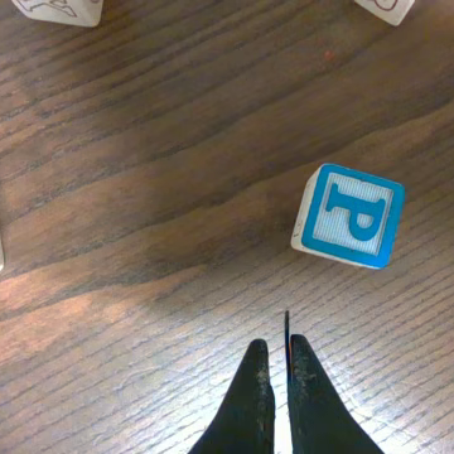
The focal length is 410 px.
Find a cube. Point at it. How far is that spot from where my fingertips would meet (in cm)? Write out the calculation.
Where the fingertips would meet: pixel (269, 375), depth ≈ 9.5 cm
Cube: pixel (347, 220), depth ≈ 13.5 cm
Forward = object depth - fingertip depth = 13.5 - 9.5 = 4.0 cm
Right of the fingertips ≈ 2.6 cm
Down from the fingertips ≈ -3.6 cm
Total distance = √(forward² + right² + down²) = √(4.0² + 2.6² + (-3.6)²) = 6.0 cm
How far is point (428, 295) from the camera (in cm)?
16.6
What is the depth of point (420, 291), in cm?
16.6
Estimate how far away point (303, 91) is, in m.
0.170
